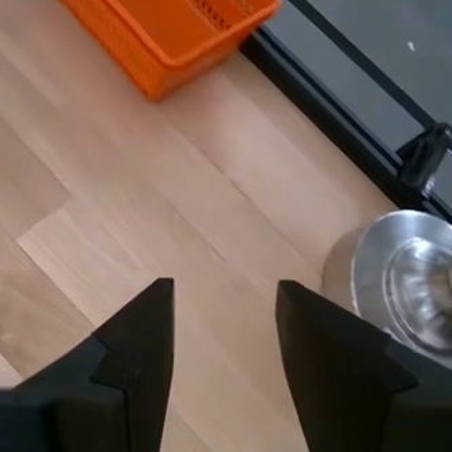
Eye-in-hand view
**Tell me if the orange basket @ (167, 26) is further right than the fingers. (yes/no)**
No.

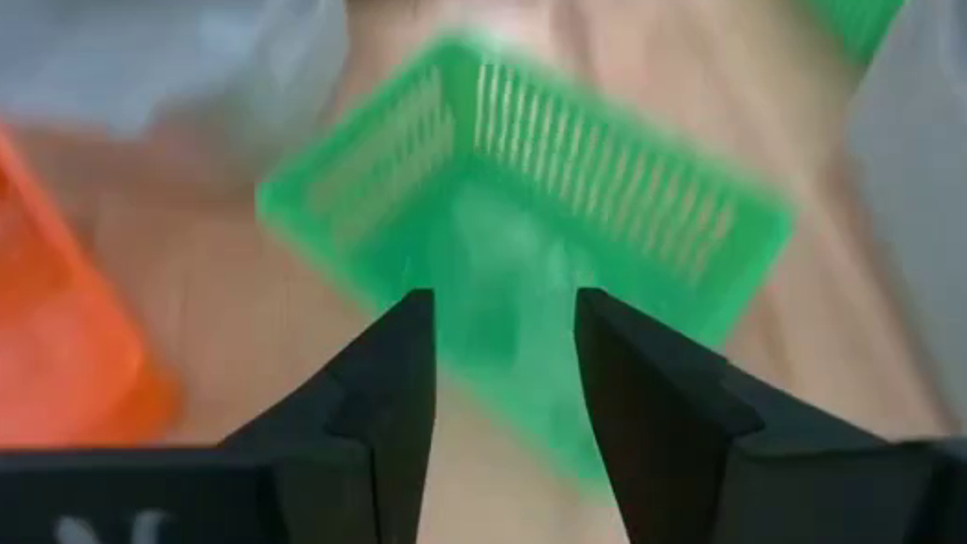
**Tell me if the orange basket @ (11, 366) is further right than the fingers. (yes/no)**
No.

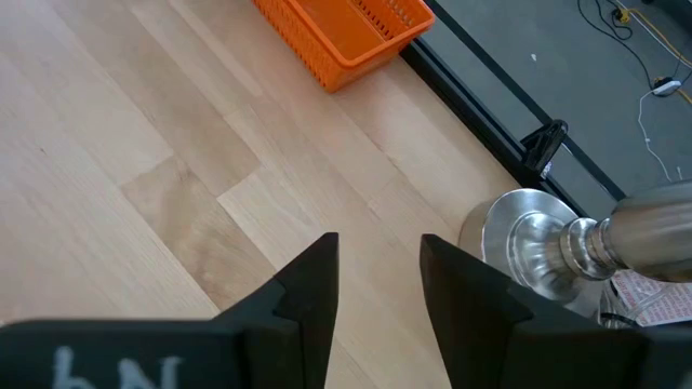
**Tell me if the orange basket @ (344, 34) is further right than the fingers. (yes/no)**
No.

